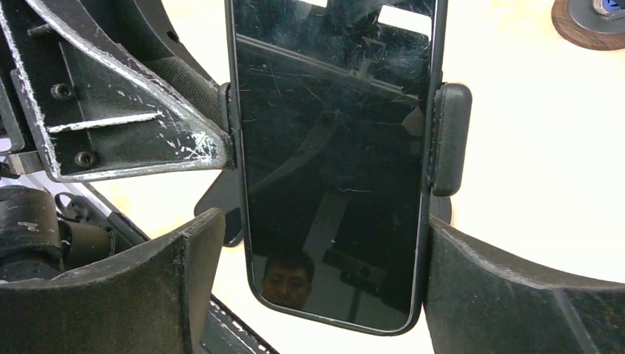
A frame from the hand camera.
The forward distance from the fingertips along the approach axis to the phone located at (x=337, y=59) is 0.013 metres.
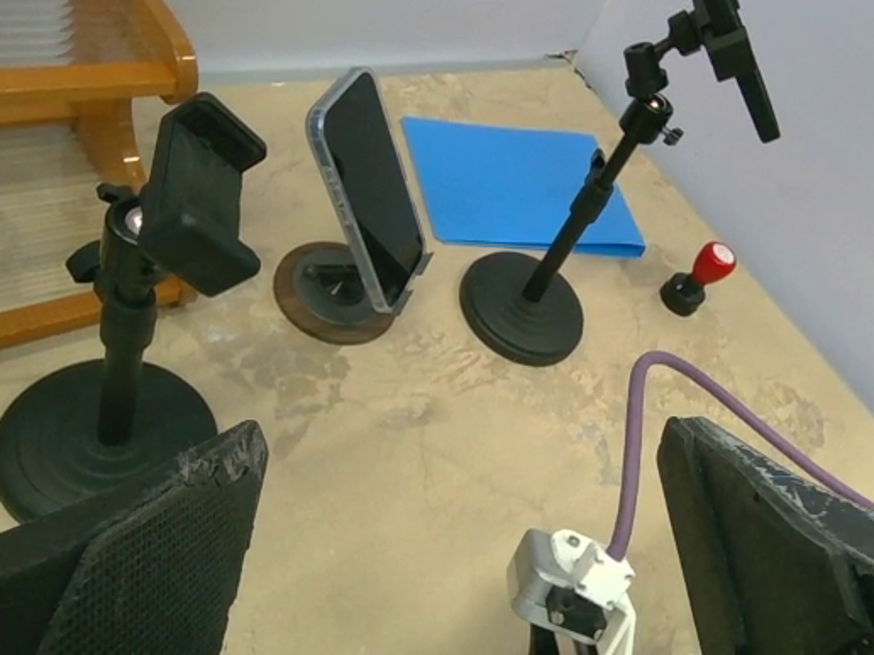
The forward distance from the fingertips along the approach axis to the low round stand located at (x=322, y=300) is 0.279 metres.
